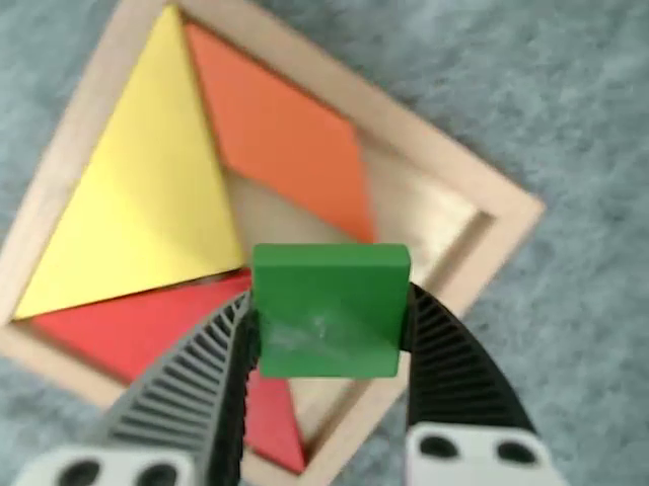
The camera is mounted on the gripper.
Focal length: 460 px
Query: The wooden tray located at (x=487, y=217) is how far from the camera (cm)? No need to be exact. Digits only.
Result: 13
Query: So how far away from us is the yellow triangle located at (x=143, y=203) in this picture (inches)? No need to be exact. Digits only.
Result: 5
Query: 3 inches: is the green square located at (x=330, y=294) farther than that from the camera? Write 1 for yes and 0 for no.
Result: 1
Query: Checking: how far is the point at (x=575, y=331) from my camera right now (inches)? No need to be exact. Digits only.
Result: 5
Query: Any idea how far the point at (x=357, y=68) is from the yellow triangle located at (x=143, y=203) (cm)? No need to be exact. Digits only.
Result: 7
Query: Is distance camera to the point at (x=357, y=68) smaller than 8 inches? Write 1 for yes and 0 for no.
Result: 1
